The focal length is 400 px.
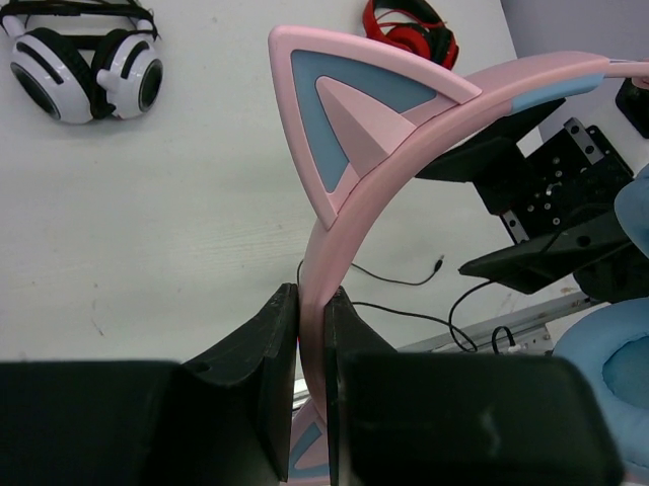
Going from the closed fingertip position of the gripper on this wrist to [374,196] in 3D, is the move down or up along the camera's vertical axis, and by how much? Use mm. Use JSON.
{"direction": "up", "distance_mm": 30}

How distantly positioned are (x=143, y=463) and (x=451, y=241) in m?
0.67

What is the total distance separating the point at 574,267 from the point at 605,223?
1.56 inches

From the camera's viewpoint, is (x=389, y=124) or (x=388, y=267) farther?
(x=388, y=267)

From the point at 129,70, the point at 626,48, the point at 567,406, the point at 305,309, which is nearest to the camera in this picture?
the point at 567,406

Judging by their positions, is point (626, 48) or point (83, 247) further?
point (626, 48)

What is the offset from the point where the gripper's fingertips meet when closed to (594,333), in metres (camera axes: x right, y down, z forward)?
(0.130, 0.023, 0.032)

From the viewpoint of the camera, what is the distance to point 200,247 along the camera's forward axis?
511mm

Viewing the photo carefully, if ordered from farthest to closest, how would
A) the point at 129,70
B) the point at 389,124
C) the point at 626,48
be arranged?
the point at 626,48 → the point at 129,70 → the point at 389,124

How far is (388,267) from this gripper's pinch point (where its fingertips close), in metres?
0.47

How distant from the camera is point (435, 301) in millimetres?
631

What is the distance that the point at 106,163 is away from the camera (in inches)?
19.16

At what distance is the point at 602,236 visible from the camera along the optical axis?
0.25 m

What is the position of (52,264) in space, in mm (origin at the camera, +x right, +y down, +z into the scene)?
(-312, 19, 445)

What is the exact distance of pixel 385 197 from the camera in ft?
0.35

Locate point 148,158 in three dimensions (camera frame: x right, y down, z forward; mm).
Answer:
(-230, -115, 507)

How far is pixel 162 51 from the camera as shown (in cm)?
54.0

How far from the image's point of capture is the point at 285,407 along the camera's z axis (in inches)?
3.85

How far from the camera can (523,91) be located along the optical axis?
9.2 centimetres

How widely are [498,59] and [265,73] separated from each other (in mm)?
505

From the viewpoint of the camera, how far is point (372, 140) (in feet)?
0.32

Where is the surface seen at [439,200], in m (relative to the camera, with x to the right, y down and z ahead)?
(0.191, -0.080, 0.672)

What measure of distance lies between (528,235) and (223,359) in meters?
0.32

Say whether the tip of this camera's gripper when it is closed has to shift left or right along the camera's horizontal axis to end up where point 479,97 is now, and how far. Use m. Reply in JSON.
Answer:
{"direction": "right", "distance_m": 0.042}

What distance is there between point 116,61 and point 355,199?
0.44 meters

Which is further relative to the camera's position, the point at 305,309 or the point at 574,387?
the point at 305,309

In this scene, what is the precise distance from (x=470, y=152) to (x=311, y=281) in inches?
9.23
